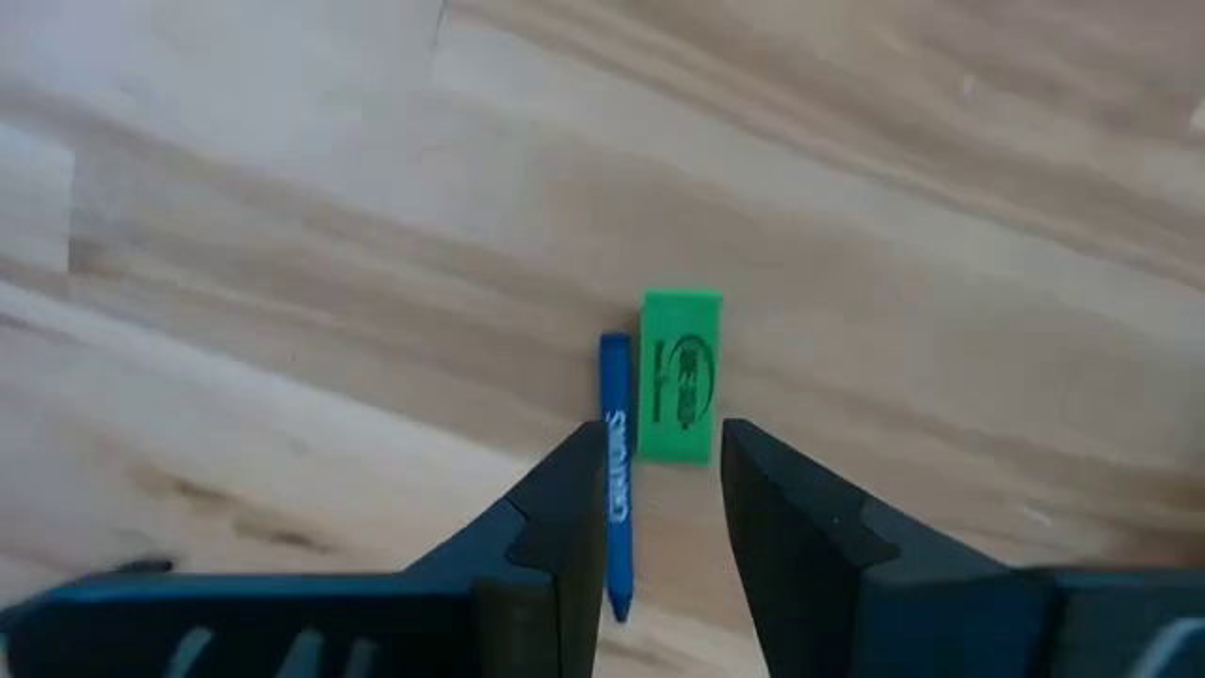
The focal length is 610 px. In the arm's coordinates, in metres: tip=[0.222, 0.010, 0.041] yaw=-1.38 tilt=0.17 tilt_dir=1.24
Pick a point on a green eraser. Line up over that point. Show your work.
Green eraser: pixel (680, 373)
Where the gripper would land: (684, 363)
Error right in the image: about -0.001 m
Error up in the image: about -0.003 m
Image right, in the arm's axes = (cos(yaw), sin(yaw)) = (cos(-1.38), sin(-1.38)) = (0.190, -0.982)
Image up, in the arm's axes = (-sin(yaw), cos(yaw)) = (0.982, 0.190)
Move = error right * image right + error up * image up = -0.001 * (0.190, -0.982) + (-0.003) * (0.982, 0.190) = (-0.003, 0.000) m
Target = tip + move = (0.222, 0.010) + (-0.003, 0.000) = (0.219, 0.010) m
Length of the move = sqrt((-0.003)^2 + 0.000^2) = 0.003 m
Lined up before the move (within 0.02 m)? 0.003 < 0.02, so yes
